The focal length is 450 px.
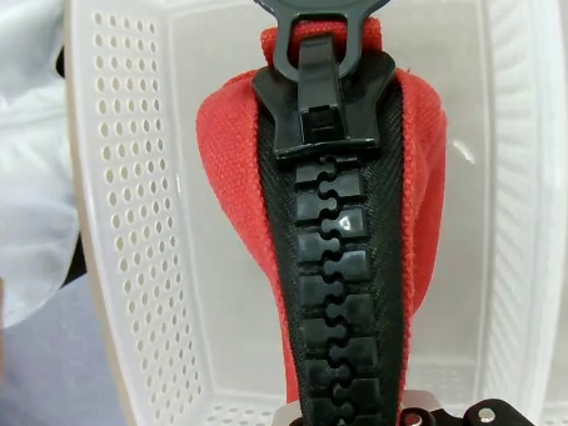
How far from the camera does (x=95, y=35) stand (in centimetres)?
20.8

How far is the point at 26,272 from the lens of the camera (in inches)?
14.14

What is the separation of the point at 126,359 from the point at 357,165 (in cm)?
20.4

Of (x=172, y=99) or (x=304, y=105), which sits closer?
(x=304, y=105)

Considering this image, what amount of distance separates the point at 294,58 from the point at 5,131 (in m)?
0.30

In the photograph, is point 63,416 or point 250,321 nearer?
point 250,321

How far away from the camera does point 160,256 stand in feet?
0.86

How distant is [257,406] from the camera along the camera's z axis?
28.8 centimetres

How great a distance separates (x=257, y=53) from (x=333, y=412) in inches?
8.50

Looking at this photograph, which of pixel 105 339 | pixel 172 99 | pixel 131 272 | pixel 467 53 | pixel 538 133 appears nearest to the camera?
pixel 538 133

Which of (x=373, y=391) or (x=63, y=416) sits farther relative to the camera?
(x=63, y=416)

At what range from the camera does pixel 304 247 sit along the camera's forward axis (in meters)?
0.08

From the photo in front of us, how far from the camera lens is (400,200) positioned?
0.09 m

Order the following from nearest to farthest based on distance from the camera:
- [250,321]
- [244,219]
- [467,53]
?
[244,219] → [467,53] → [250,321]

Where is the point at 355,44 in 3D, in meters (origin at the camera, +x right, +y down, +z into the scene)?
(0.016, -0.038, 0.097)

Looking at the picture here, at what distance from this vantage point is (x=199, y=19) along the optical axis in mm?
253

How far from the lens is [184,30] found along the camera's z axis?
25.6 cm

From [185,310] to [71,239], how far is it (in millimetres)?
178

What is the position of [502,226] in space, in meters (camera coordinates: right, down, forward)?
(0.115, 0.006, 0.220)

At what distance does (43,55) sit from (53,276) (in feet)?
0.67

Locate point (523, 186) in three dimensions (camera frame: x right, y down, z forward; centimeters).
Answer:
(10.6, -1.3, 18.2)

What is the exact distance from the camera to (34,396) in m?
1.83
